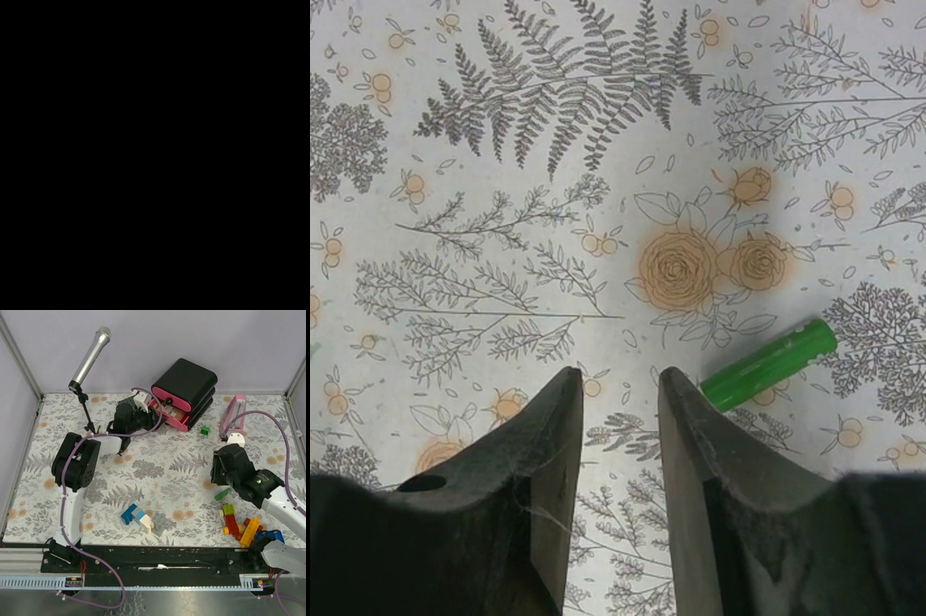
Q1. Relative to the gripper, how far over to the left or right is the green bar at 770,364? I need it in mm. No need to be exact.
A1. 72 mm right.

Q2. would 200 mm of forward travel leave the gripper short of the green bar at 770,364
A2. No.

